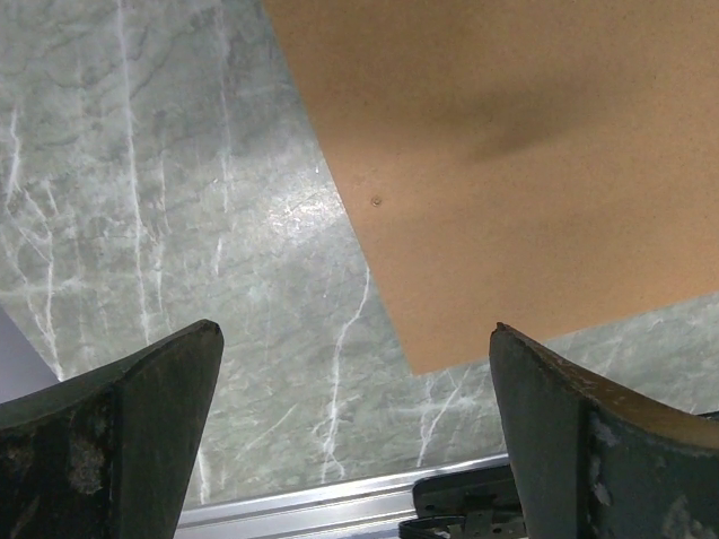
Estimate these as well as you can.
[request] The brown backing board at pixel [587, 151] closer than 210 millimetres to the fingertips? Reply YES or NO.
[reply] YES.
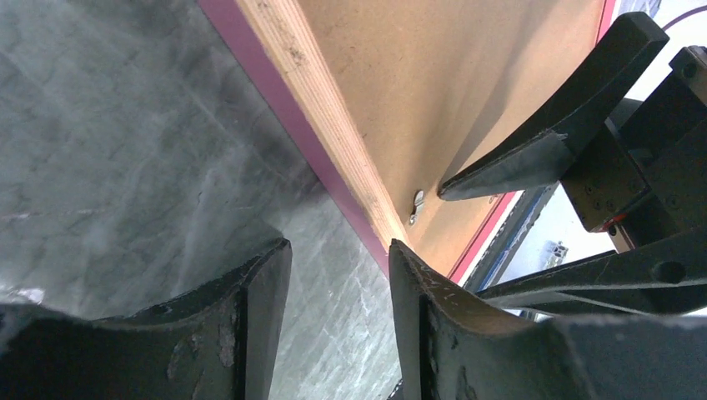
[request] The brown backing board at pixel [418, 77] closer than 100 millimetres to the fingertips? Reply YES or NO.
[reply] YES.
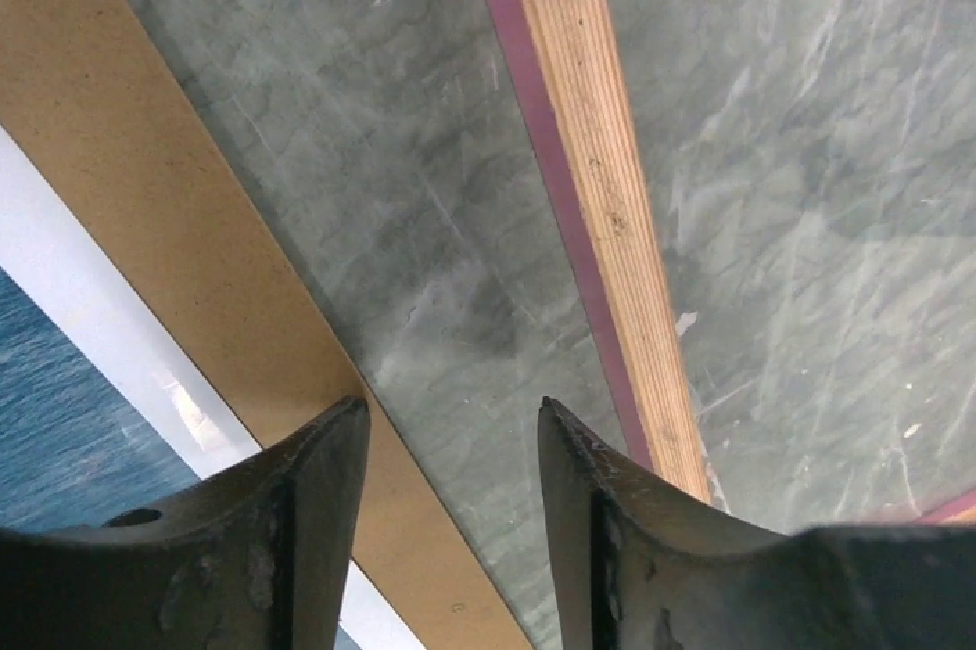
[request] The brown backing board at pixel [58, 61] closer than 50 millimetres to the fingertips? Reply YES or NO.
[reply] NO.
